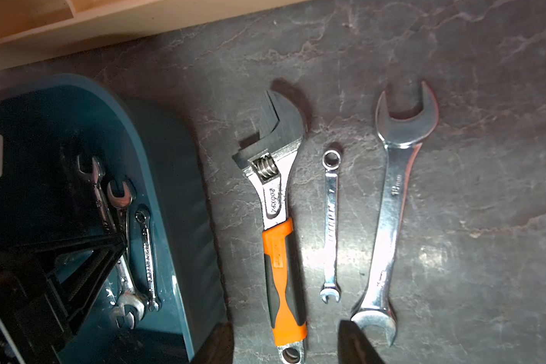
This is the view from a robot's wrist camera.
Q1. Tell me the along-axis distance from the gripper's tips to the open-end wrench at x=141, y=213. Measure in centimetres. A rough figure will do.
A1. 14 cm.

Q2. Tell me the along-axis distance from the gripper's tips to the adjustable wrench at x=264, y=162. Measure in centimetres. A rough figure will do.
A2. 11 cm.

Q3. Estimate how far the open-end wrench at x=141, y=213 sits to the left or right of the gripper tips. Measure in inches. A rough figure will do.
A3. 5 in left.

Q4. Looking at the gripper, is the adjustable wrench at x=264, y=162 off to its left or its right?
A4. The answer is left.

